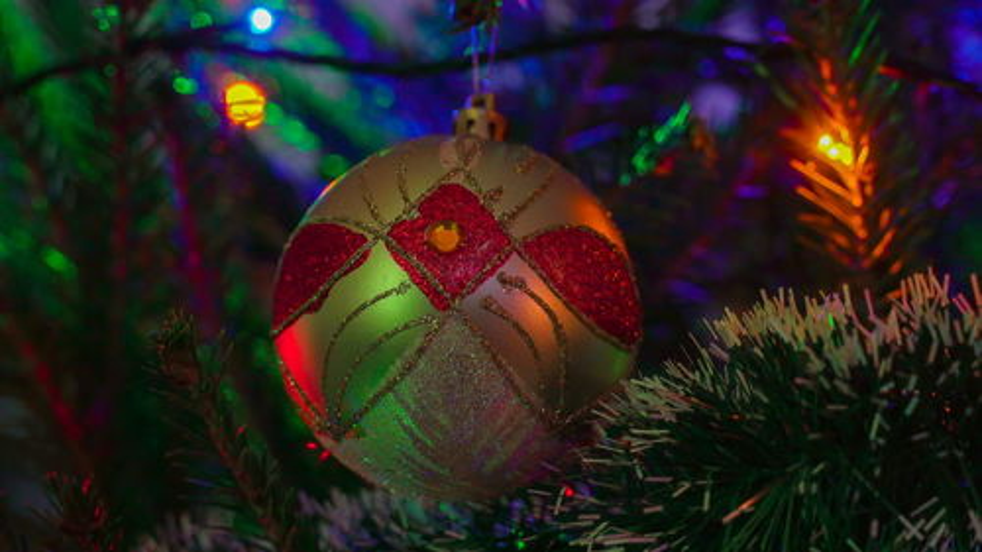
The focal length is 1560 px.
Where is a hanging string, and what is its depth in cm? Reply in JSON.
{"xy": [478, 50], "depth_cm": 39.0}
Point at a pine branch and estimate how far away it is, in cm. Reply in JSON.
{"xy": [228, 435], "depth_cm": 32.9}
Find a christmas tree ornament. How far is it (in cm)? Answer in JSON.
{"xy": [454, 315], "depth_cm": 32.7}
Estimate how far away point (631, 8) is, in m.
0.478
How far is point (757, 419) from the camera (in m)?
0.275
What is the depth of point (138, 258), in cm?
45.8
